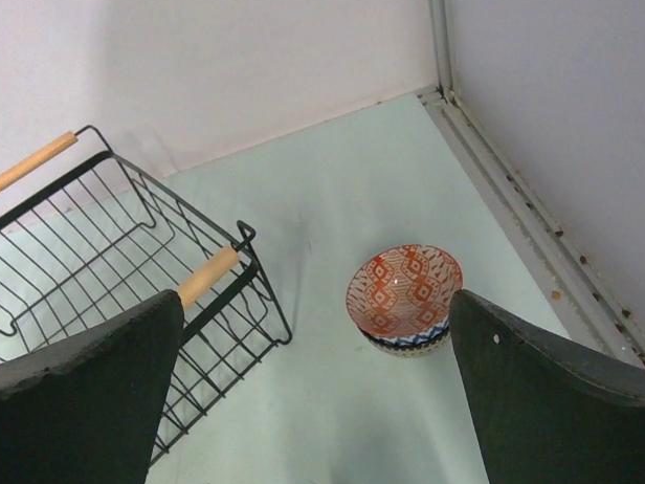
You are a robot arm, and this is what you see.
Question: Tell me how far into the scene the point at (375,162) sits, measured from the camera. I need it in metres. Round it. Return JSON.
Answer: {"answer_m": 0.73}

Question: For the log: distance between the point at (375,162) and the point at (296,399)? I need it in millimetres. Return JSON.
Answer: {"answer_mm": 399}

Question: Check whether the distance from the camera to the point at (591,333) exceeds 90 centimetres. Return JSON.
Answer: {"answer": false}

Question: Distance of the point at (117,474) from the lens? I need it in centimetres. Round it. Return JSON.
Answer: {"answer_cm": 10}

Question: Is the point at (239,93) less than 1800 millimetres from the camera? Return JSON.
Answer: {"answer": true}

